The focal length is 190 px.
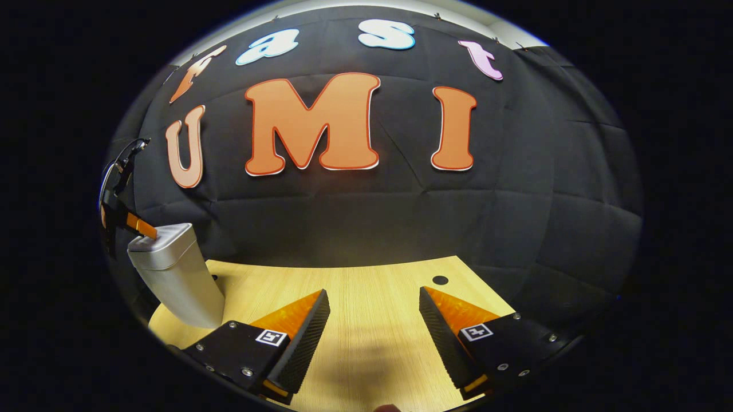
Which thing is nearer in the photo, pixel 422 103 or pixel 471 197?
pixel 422 103

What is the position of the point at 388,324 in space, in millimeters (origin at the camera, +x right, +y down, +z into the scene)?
(55, 326, 380)

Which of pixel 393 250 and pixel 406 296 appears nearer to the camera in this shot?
pixel 406 296

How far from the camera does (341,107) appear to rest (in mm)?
399

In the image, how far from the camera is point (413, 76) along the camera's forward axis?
1.274ft

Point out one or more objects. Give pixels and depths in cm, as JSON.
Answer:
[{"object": "black cloth wall", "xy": [516, 217], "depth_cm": 56.3}, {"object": "light wooden table", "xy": [367, 274], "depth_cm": 59.4}]

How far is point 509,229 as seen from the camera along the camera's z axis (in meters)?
0.586

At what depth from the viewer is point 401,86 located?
397 millimetres

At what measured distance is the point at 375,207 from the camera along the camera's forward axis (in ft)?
1.753

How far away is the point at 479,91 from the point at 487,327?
727 millimetres

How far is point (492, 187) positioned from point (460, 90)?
0.416 metres

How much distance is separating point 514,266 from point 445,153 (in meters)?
0.682

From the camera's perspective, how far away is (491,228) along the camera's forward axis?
618 mm

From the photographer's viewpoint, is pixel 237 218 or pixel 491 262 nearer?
pixel 237 218

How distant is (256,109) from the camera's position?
1.162 ft

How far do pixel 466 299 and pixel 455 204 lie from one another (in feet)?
1.173

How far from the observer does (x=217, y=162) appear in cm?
39.3

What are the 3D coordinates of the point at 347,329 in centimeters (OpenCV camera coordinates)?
(-4.8, 33.3, 36.0)
